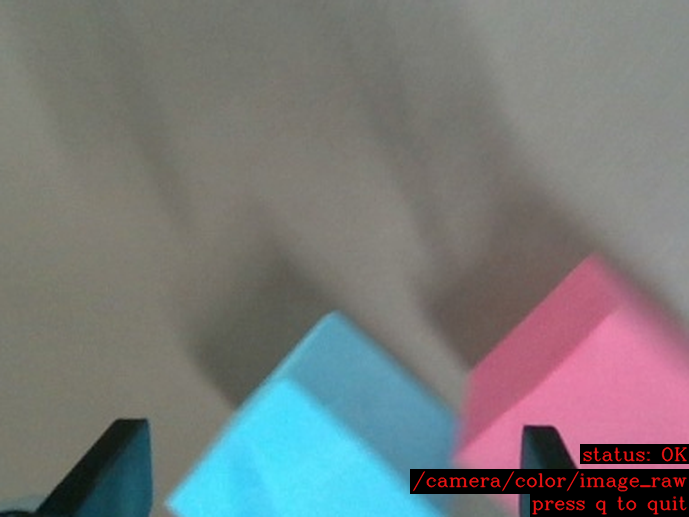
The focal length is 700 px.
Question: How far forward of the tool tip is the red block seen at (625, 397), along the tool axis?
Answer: 1.1 centimeters.

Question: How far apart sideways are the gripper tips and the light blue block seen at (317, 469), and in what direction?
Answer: Left by 0.7 centimeters.

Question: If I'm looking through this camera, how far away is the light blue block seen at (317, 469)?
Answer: 19.5 centimeters.

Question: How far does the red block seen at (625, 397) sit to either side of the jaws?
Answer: Right by 7.2 centimeters.

